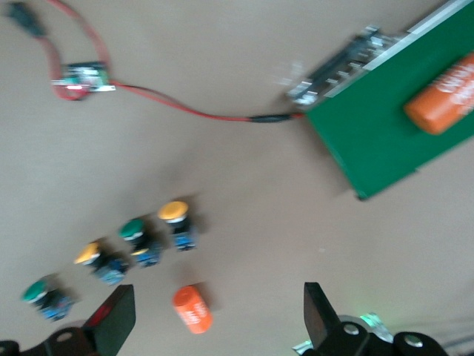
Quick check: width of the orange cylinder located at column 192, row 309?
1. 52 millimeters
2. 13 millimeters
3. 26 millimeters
1.
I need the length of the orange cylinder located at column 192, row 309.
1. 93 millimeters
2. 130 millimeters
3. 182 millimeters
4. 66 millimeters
1.
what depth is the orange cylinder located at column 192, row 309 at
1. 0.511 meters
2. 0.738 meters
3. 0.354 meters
1.
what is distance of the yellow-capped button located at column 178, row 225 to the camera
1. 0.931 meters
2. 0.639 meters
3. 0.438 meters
3.
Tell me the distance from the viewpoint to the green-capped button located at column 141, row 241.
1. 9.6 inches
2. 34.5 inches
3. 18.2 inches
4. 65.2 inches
3.
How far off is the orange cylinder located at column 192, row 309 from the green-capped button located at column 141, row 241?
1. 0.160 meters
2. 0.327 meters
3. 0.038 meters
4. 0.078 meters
1.
